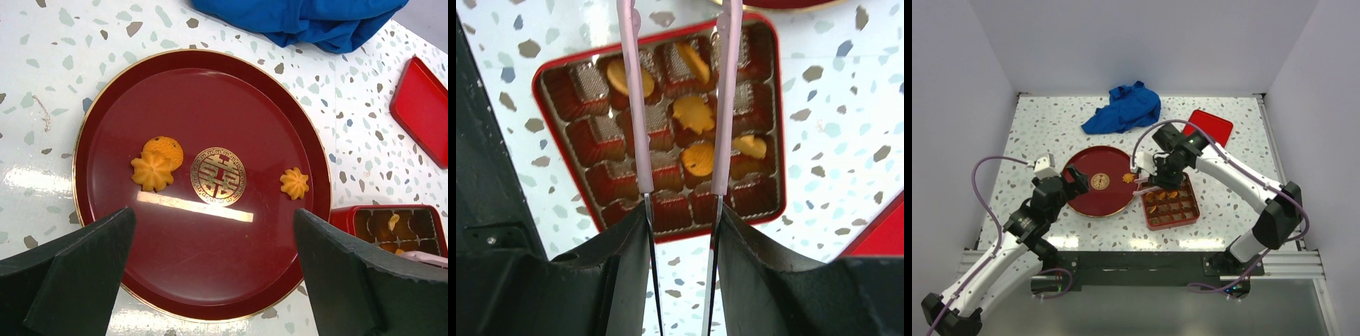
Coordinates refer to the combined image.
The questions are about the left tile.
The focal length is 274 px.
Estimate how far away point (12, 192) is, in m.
0.236
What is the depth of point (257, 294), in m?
0.304
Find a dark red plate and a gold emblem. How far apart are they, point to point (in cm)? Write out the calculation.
Dark red plate: at (211, 105), depth ≈ 33.9 cm
Gold emblem: at (218, 175), depth ≈ 32.1 cm
Offset across the image ≈ 8.8 cm
Depth offset = 33.9 - 32.1 = 1.8 cm
Total distance = sqrt(offset across the image^2 + depth offset^2) = sqrt(8.8^2 + 1.8^2) = 9.0 cm
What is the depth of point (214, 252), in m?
0.298
